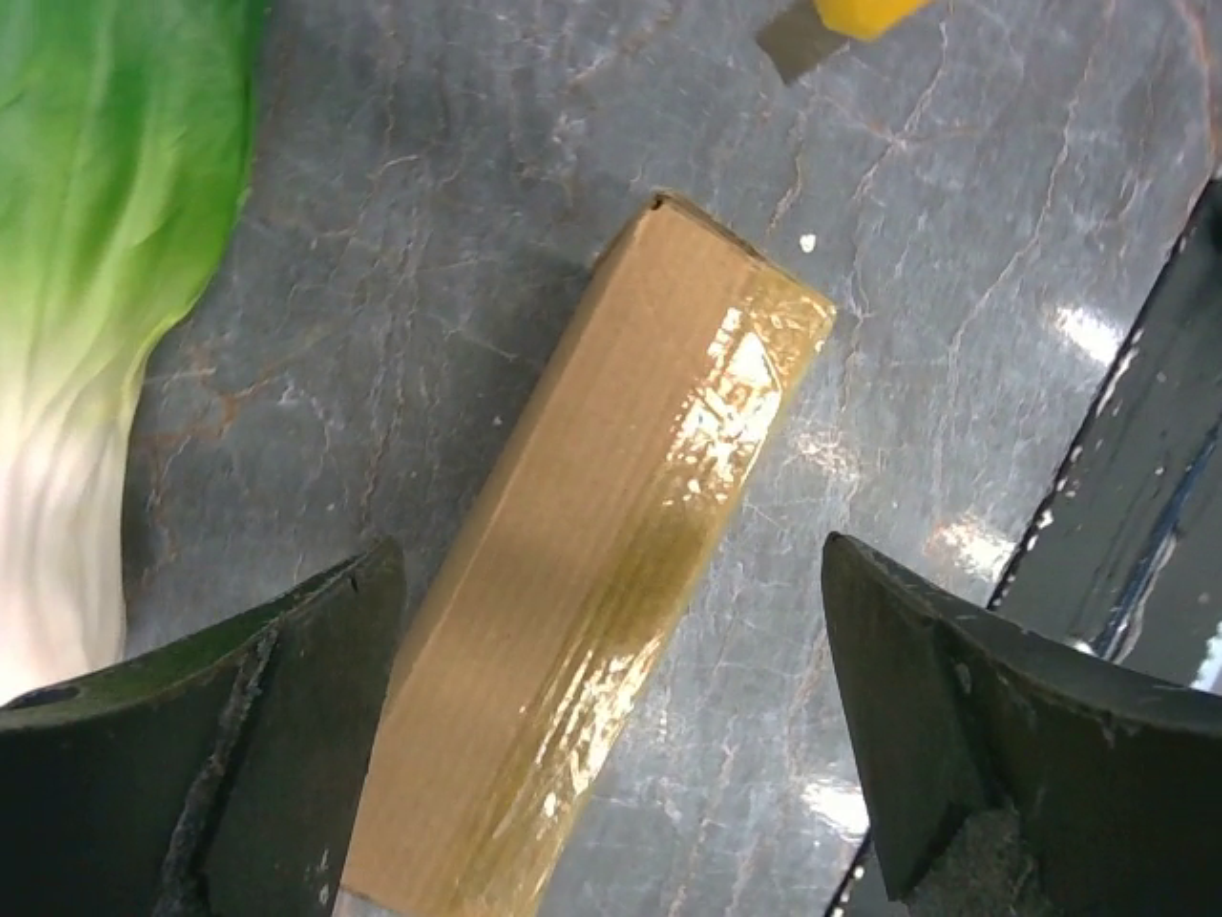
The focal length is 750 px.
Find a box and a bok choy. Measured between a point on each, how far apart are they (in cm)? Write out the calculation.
Box: pixel (558, 597), depth ≈ 17.7 cm
Bok choy: pixel (125, 94), depth ≈ 17.4 cm
Gap in the image plane ≈ 15.6 cm
Depth gap = 17.7 - 17.4 = 0.3 cm
Straight-line distance = sqrt(gap in the image plane^2 + depth gap^2) = sqrt(15.6^2 + 0.3^2) = 15.6 cm
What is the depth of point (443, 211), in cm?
25.3
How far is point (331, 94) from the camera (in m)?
0.242
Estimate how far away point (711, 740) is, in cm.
29.1
